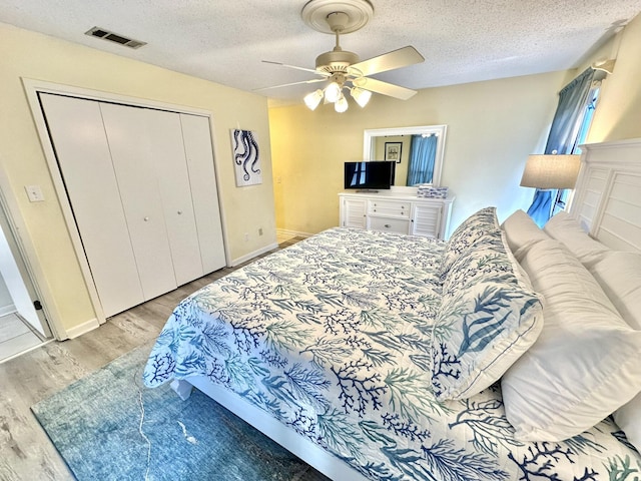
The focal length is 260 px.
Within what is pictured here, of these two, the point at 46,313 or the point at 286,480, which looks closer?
the point at 286,480

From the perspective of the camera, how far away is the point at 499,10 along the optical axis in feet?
5.27

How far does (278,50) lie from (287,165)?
255cm

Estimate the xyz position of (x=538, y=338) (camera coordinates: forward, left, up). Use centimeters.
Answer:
(79, -66, -29)

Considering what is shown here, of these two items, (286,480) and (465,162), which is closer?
(286,480)

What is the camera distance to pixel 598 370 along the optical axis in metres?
0.66

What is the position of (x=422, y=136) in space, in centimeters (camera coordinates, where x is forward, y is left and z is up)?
(350, -135, 138)

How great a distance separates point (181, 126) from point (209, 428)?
2738mm

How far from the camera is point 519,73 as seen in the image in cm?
280

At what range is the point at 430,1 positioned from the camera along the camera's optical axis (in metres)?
1.52

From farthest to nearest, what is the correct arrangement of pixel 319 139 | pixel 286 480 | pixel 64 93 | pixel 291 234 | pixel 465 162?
1. pixel 291 234
2. pixel 319 139
3. pixel 465 162
4. pixel 64 93
5. pixel 286 480

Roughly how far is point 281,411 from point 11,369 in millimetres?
2149

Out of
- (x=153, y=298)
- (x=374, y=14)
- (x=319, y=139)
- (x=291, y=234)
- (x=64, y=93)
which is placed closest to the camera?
(x=374, y=14)

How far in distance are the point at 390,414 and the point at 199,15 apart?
2361 mm

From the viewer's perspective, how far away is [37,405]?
5.21 ft

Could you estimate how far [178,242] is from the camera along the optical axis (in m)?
2.91

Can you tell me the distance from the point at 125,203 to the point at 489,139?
3.99 m

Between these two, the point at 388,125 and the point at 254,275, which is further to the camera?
the point at 388,125

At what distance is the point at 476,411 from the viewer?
85 centimetres

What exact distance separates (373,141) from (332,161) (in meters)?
0.73

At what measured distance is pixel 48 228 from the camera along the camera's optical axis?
200cm

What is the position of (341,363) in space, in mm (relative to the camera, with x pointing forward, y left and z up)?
(1029, -80, -480)

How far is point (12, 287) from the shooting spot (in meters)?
2.27
